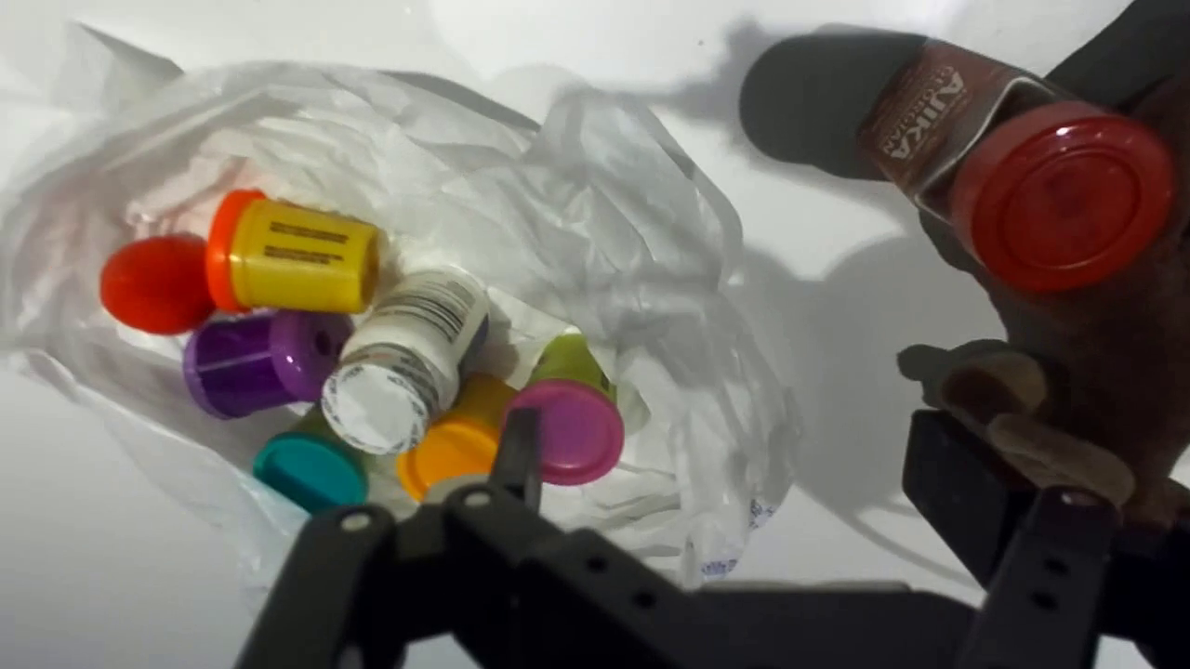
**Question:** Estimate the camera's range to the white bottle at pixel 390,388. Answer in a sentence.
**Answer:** Along the camera's viewing axis, the white bottle at pixel 390,388 is 0.241 m out.

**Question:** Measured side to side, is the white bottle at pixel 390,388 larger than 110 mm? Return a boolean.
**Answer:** False

